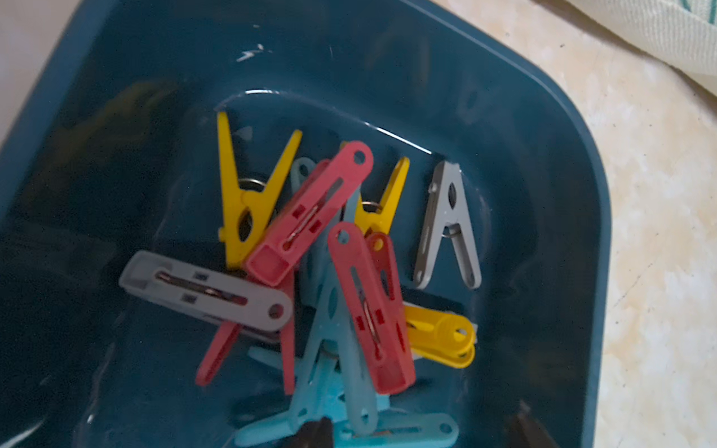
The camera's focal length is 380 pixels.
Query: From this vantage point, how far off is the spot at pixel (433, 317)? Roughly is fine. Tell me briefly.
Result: I'd say 14 cm.
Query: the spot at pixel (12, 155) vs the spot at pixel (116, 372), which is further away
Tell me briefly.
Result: I think the spot at pixel (116, 372).
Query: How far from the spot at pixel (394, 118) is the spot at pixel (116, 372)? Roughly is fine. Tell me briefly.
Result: 13 cm or so.
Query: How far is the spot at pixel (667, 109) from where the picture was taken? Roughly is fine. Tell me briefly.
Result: It's about 24 cm away.
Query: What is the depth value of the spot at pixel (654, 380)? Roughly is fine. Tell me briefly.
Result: About 20 cm from the camera.
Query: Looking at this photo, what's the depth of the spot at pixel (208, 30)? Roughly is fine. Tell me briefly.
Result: Roughly 13 cm.
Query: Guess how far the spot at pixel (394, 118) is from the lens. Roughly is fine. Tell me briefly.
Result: Estimated at 17 cm.
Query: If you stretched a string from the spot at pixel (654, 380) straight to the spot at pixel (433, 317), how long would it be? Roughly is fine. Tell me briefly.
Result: About 18 cm, straight-line.
